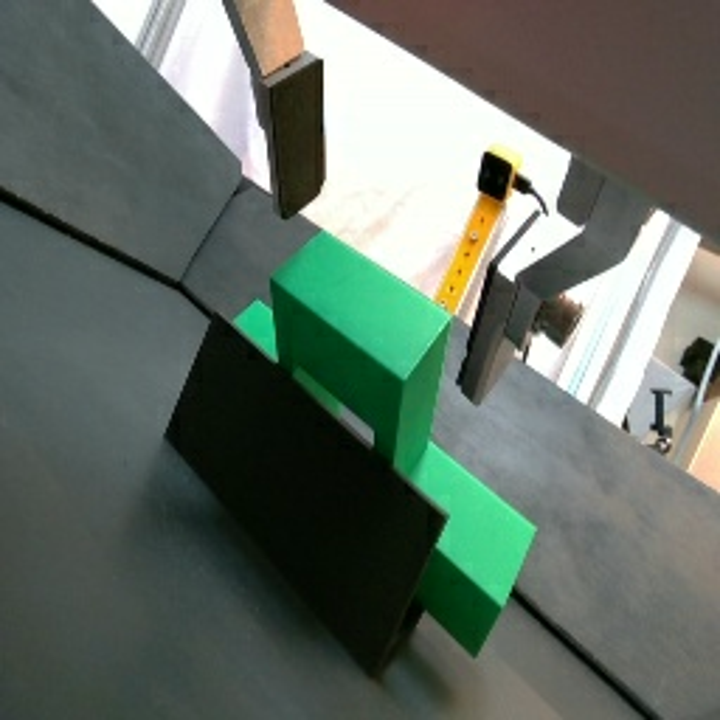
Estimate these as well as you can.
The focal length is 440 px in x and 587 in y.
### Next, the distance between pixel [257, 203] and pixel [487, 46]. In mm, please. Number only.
604

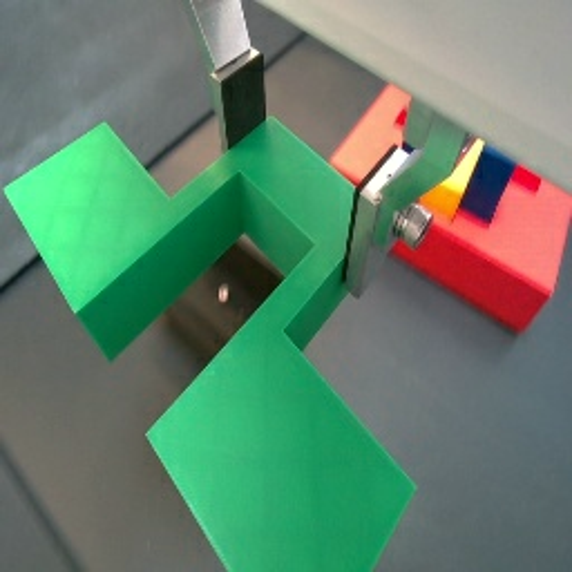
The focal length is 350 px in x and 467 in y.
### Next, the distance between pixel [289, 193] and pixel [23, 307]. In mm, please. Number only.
343

